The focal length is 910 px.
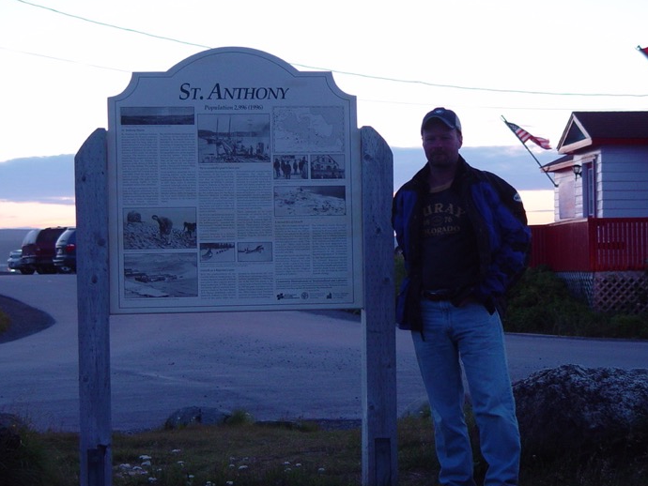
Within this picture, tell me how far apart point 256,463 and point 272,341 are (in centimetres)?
1083

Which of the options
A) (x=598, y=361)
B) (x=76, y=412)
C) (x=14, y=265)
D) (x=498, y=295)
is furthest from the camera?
(x=14, y=265)

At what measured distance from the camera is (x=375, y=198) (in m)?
5.37

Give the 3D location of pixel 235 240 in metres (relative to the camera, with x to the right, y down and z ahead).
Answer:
(-0.51, -0.01, 5.29)

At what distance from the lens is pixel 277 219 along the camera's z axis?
5336 mm

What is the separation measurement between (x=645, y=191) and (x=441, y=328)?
2058cm

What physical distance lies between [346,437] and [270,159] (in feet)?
9.03

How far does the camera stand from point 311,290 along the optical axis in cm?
530

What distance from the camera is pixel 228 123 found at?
210 inches

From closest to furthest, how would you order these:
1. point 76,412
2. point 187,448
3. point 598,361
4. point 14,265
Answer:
point 187,448 → point 76,412 → point 598,361 → point 14,265

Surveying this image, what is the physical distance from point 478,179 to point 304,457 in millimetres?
2559

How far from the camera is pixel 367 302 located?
5.31 m

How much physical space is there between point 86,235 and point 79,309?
16.4 inches

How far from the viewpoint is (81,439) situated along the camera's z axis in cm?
496

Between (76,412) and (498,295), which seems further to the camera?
(76,412)

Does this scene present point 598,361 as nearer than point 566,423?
No

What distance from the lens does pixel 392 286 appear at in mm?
5347

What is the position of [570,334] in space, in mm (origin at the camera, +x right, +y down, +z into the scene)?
(4898, 1819, 18009)

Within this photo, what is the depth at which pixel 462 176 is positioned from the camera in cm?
480

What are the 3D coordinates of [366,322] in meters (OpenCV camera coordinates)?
(0.25, 0.46, 5.30)

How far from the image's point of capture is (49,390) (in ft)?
35.8

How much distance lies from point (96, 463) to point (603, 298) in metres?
15.8

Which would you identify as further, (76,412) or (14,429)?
(76,412)
